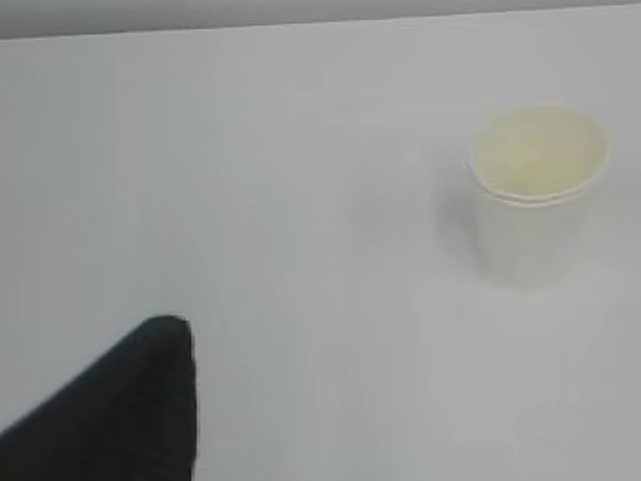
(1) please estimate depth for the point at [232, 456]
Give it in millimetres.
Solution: I'd estimate 450 millimetres.
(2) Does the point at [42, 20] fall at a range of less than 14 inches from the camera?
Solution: no
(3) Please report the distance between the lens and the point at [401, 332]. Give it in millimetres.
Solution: Its depth is about 486 millimetres.
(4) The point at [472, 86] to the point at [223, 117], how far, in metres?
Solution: ~0.173 metres
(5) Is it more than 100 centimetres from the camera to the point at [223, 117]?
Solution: no
